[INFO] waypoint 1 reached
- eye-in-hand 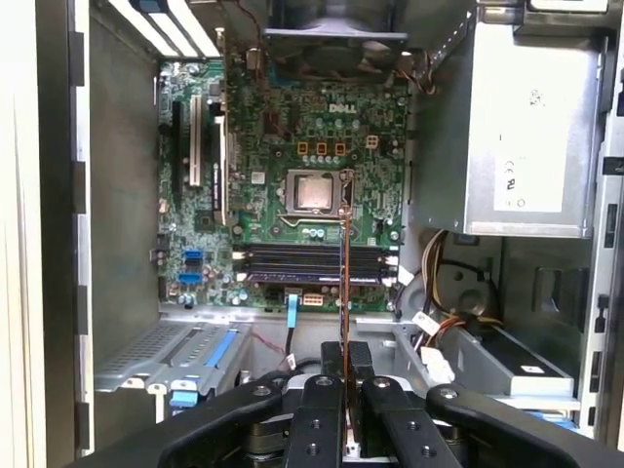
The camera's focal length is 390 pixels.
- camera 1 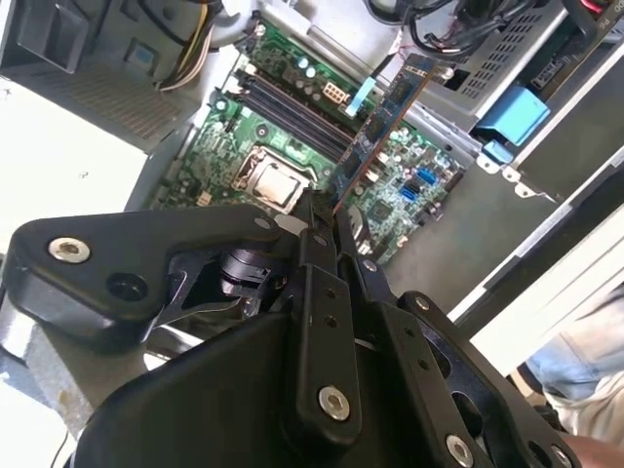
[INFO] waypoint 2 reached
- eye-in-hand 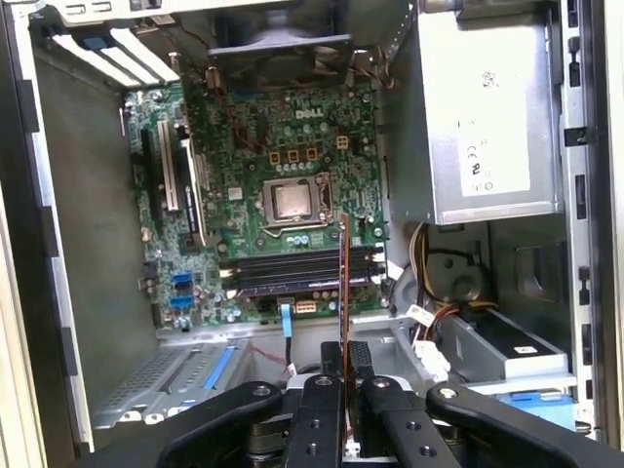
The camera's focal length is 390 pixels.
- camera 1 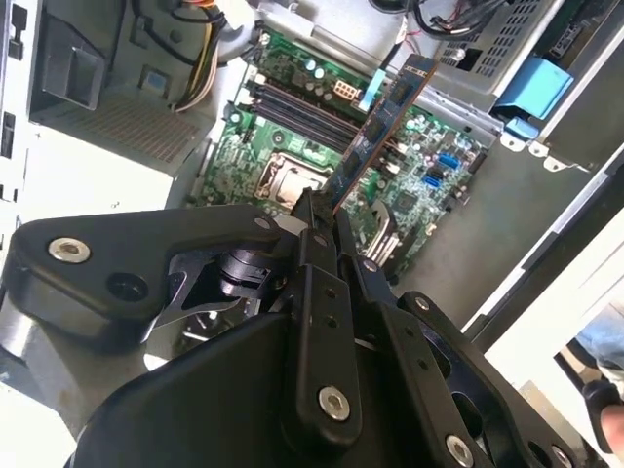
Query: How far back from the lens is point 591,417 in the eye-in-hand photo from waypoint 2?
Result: ~242 mm.
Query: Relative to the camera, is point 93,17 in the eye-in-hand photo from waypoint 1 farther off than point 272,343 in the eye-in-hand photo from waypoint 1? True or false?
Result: False.
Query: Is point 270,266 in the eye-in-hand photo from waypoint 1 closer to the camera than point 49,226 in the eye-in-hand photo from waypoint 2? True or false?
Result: False.
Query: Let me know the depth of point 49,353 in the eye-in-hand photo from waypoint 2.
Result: ~238 mm.
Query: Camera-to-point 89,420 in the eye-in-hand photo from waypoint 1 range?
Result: ~249 mm.
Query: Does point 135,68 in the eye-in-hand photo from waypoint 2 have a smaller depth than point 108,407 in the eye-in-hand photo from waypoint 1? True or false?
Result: False.
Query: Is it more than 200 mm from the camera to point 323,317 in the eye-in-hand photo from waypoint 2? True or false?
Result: True.
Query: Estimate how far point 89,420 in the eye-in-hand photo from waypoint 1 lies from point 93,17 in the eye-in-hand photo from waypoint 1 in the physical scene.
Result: ~277 mm.
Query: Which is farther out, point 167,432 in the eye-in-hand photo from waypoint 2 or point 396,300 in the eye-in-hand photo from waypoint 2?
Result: Point 396,300 in the eye-in-hand photo from waypoint 2.
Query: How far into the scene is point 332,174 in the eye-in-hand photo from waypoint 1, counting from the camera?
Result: ~377 mm.
